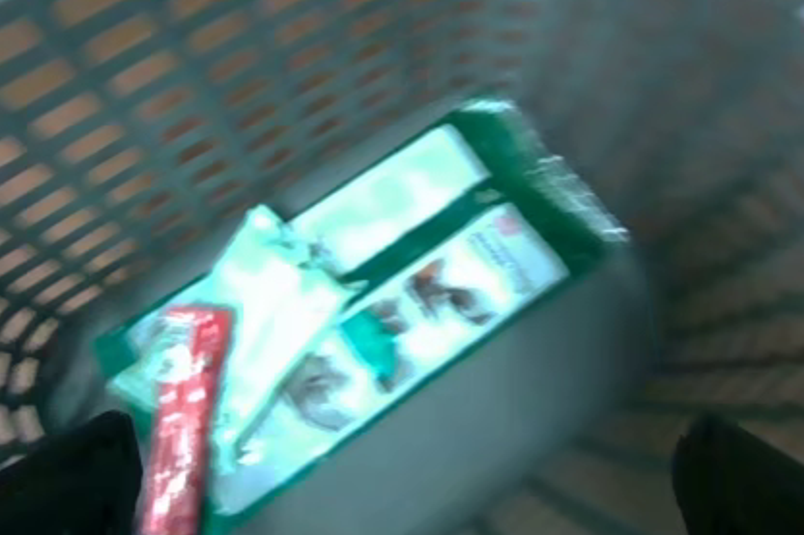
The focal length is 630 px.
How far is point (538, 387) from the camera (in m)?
0.377
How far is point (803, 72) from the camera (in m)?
0.248
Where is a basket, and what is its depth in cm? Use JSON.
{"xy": [147, 53], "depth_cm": 27.3}
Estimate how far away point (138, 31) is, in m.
0.262
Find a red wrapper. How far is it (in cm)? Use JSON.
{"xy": [194, 360], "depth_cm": 34.4}
